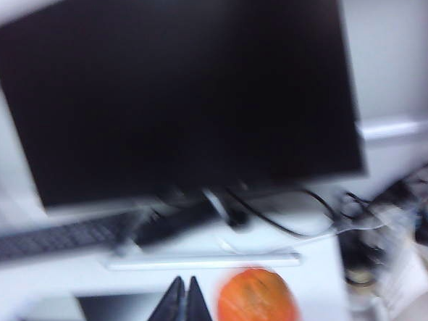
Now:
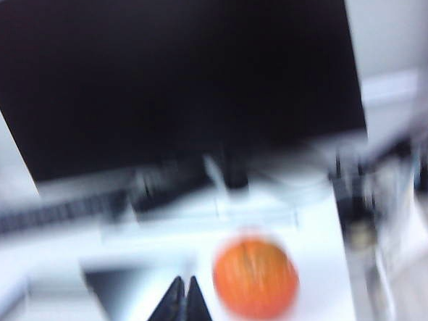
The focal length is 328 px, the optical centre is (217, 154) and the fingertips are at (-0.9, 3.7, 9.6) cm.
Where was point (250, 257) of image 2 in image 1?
[253, 288]
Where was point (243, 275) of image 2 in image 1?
[246, 305]
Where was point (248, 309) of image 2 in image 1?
out of view
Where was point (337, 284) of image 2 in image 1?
out of view
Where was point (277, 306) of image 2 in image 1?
out of view
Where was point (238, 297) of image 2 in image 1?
out of view
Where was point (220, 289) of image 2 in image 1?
[223, 317]
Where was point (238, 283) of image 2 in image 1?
[241, 312]
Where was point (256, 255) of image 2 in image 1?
[258, 286]
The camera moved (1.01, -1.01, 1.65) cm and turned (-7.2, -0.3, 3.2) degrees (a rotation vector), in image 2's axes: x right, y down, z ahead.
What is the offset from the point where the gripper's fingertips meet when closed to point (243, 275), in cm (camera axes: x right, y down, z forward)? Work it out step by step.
Match in image 1: (246, 305)
Lens distortion: small
Corrected for the turn = (246, 305) rotated by (7.2, 0.3, -3.2) degrees = (253, 256)
Shift in y = 256 - 275 = -19 px
Pixels from centre = 256 - 154 = 102 px
Depth = (focal length · move down - pixels from centre · move ahead) / shift = (328 · (-1.01) - 102 · 1.65) / (-19) = (-331.28 - 168.3) / (-19) = -499.58 / (-19) = 26.3 cm
Right of the camera = (x - centre x) · depth / focal length = (243 - 217) · 26.3 / 328 = 2.1 cm
Down from the camera = (y - centre y) · depth / focal length = (275 - 154) · 26.3 / 328 = 9.7 cm
From the fingertips = (right, down, depth) - fingertips = (2.1, 9.7, 26.3) - (-0.9, 3.7, 9.6) = (3.0, 6.0, 16.7) cm
Between the fingers? no
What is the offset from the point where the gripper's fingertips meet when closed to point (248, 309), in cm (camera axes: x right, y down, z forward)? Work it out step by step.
Match in image 1: out of view, so can't triangulate
Estimated depth ≈ 25.5 cm
Right of the camera ≈ 2.4 cm
Down from the camera ≈ 11.9 cm
From the fingertips = (right, down, depth) - fingertips = (2.4, 11.9, 25.5) - (-0.9, 3.7, 9.6) = (3.3, 8.2, 15.9) cm
Between the fingers? no
